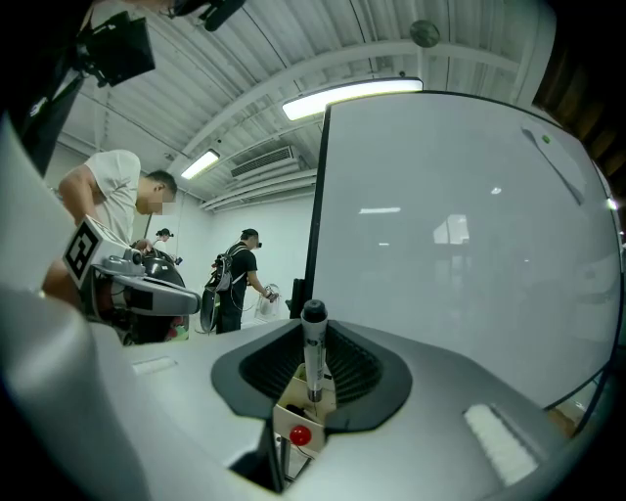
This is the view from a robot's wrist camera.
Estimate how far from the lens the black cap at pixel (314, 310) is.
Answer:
Roughly 93 millimeters from the viewpoint.
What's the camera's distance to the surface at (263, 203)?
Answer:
3142 millimeters from the camera.
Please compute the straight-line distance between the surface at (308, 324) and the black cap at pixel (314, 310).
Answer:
Roughly 11 millimeters in a straight line.
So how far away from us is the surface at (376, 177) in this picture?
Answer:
It's 271 millimeters away.
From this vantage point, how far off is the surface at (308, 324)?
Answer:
The depth is 93 millimeters.
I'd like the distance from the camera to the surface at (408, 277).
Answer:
Maybe 215 millimeters.
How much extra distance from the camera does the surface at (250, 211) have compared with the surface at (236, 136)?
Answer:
Looks like 1474 millimeters.
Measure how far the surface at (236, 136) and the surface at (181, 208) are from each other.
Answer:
About 2895 millimeters, straight-line.
